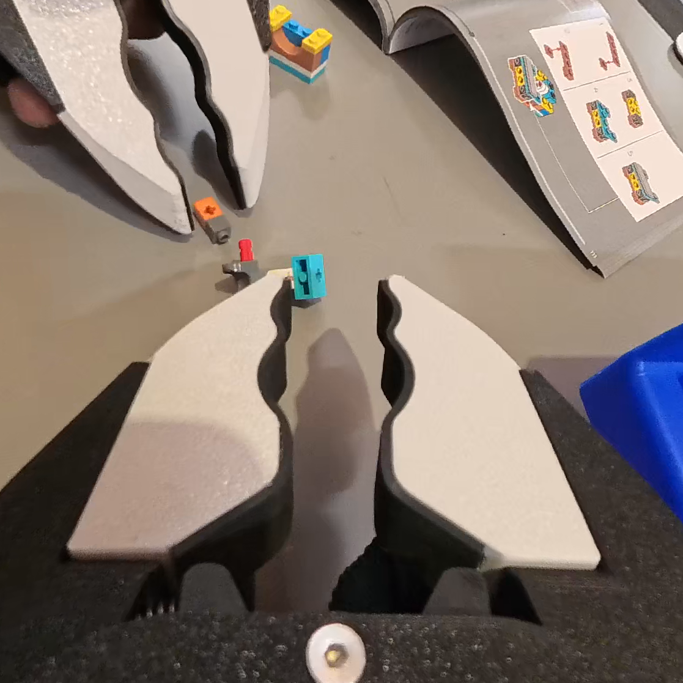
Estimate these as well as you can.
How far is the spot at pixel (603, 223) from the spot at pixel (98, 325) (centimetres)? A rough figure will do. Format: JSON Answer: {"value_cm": 23}
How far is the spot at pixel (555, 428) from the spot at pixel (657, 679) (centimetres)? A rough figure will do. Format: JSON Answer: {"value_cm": 4}
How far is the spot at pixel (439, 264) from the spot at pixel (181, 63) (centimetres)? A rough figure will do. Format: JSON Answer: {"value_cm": 16}
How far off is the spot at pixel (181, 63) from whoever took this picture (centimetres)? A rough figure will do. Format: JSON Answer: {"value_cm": 23}
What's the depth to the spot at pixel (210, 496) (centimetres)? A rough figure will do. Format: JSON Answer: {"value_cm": 7}
